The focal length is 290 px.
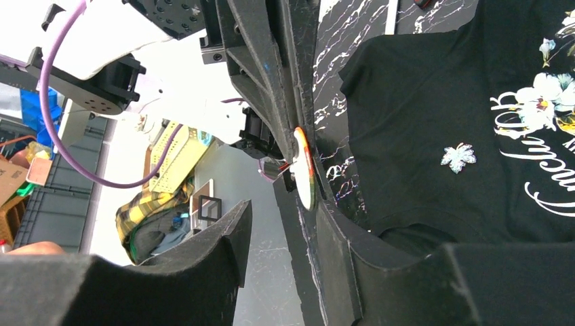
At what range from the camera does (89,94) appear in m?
0.390

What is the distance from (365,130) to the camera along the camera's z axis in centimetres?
50.1

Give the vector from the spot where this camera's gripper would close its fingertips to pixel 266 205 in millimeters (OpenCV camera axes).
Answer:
(-48, 73, 539)

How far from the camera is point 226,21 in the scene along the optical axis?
167 mm

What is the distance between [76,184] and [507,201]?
2630 millimetres

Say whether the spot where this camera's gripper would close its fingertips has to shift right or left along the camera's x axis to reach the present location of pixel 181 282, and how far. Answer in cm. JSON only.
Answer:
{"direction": "left", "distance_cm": 1.7}

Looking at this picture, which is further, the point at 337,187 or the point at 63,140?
the point at 63,140

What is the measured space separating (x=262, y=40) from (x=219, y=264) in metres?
0.111

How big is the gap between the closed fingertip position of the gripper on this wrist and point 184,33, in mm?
213

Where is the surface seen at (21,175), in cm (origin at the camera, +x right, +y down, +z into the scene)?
(-194.7, 7.0, 212.2)

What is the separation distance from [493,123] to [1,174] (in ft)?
9.331

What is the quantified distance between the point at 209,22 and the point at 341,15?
1.763ft

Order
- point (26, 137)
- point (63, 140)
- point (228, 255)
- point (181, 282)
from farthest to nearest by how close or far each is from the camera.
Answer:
point (26, 137), point (63, 140), point (228, 255), point (181, 282)

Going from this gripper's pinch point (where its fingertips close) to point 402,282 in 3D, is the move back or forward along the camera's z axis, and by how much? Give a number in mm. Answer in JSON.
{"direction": "back", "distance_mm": 104}

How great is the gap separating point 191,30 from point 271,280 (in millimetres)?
498

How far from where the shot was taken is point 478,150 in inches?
14.01

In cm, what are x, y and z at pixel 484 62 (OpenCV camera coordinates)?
(24.5, -12.8, 36.2)

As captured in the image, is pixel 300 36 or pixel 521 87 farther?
pixel 521 87

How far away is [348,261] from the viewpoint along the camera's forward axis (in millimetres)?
74

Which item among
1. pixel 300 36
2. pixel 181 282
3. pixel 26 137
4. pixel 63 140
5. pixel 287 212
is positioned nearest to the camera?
pixel 181 282

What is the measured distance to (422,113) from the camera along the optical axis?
42.6 cm

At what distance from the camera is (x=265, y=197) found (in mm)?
699

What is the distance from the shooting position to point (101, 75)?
40.0cm

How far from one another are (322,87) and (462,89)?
0.971 feet

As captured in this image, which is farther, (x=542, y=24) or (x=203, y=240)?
(x=542, y=24)

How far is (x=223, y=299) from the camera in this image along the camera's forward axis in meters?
0.080

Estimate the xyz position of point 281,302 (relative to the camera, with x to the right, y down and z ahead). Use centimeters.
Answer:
(-1.4, 26.6, 57.1)
